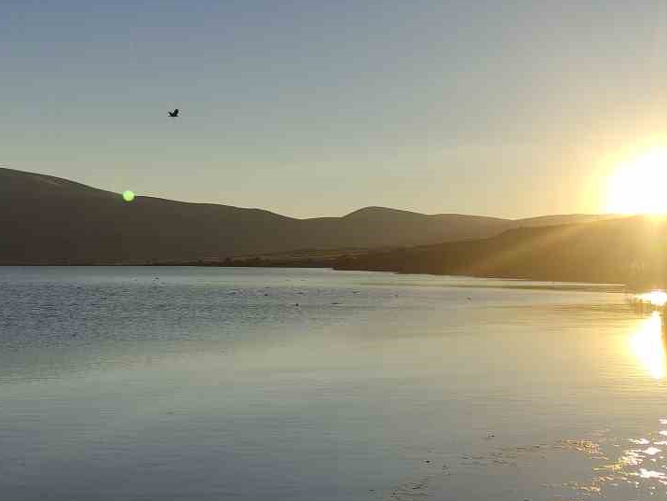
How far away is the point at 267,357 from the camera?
51327 millimetres

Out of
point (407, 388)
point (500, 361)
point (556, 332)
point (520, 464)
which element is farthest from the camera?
point (556, 332)

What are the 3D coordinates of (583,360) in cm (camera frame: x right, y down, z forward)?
(1363, 596, 4970)

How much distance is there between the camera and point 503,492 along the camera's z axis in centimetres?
2173

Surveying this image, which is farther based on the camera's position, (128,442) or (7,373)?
(7,373)

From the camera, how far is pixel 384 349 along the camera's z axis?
184ft

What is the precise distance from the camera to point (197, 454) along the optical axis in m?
26.1

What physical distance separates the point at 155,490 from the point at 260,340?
38730 mm

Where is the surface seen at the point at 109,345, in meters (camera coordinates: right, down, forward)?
(-13.48, 5.70, 57.01)

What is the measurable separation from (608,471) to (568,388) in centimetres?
1555

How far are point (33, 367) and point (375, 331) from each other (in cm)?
2906

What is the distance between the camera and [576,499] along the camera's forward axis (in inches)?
822

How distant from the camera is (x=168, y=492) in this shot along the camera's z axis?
22.0 meters

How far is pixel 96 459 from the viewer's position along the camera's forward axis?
25590mm

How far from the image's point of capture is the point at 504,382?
41138mm

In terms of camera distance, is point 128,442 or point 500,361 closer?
point 128,442

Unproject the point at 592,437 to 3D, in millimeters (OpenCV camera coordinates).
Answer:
(7976, 5714, 28278)

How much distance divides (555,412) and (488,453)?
7640mm

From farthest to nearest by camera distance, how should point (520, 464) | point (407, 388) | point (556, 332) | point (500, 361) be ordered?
point (556, 332) > point (500, 361) > point (407, 388) > point (520, 464)

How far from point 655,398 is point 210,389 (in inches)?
705

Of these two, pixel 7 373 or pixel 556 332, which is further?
pixel 556 332

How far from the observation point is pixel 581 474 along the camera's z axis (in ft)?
76.6

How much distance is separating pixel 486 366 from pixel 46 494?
2924 cm
